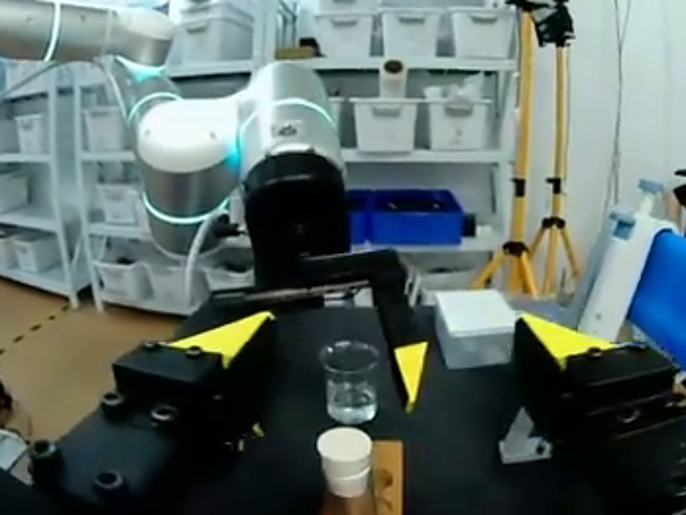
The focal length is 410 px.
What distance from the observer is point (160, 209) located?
39.9 centimetres

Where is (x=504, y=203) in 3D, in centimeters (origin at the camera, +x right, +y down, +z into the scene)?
(88.8, -28.2, 216.0)

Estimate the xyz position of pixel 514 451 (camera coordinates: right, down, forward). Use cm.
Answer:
(16.5, 21.0, 37.3)

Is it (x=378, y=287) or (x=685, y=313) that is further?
(x=378, y=287)

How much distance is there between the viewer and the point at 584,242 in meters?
2.31

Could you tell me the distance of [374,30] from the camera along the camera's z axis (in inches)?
69.25

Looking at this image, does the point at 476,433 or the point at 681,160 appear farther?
the point at 681,160

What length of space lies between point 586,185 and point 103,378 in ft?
9.34

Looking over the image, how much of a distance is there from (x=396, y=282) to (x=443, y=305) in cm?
35.4

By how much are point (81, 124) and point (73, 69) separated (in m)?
0.40

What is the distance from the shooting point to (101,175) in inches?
98.01

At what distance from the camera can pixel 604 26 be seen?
186.1cm

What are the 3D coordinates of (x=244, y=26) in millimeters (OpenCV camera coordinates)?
(-545, -1155, 1862)

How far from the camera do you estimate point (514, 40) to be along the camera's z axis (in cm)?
156.0

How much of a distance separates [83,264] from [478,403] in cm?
275.3

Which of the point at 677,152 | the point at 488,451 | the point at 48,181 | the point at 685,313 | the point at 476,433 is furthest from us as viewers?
the point at 48,181

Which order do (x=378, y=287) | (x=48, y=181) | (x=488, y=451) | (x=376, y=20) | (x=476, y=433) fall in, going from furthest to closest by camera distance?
(x=48, y=181)
(x=376, y=20)
(x=476, y=433)
(x=488, y=451)
(x=378, y=287)

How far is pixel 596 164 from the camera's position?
2.14 meters

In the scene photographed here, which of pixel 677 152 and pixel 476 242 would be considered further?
pixel 677 152

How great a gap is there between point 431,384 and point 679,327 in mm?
373

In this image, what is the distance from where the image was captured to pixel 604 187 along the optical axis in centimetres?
218.0

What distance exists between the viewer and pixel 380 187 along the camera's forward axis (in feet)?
7.77

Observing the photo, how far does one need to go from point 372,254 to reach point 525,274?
5.337 feet
